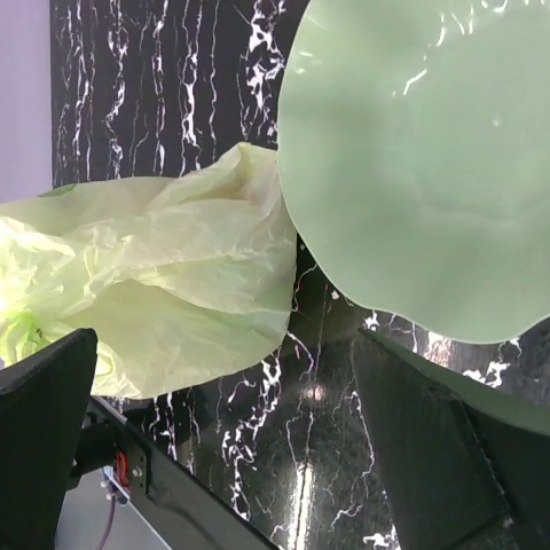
Which half of the picture (left or right) would you mask so that the part of the bag at (175, 268) disappears? left
Where would you grab the bag at (175, 268), its right or left side, to pull it out toward the nearest side edge of the image? left
